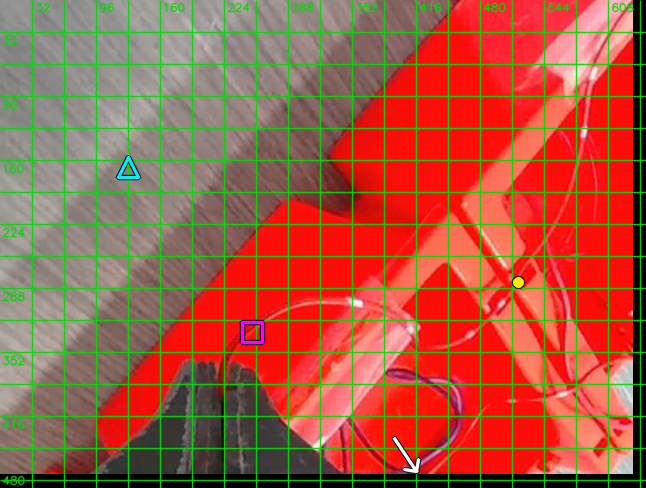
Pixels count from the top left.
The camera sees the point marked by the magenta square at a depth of 19 cm.
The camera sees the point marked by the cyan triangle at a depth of 20 cm.
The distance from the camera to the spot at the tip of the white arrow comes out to 29 cm.
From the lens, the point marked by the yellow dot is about 19 cm away.
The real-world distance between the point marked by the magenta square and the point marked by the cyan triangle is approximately 6 cm.
